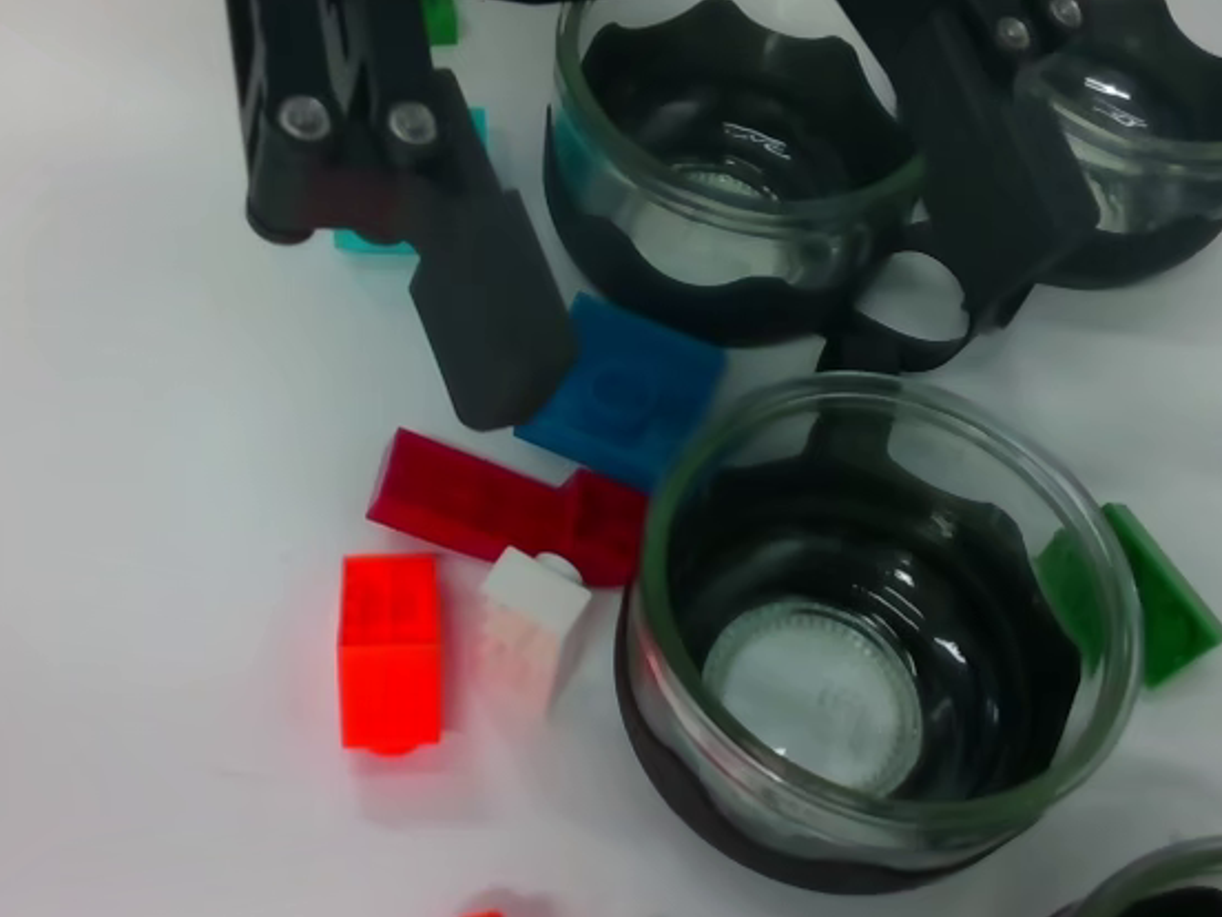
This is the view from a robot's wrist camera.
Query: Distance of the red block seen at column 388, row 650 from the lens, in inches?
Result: 8.6 inches
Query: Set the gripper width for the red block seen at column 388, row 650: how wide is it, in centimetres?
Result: 1.6 centimetres
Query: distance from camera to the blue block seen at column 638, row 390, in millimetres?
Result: 259 millimetres
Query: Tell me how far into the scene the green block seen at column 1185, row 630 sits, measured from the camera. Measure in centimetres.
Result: 24.8 centimetres
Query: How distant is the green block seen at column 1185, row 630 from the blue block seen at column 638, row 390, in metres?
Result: 0.111 metres
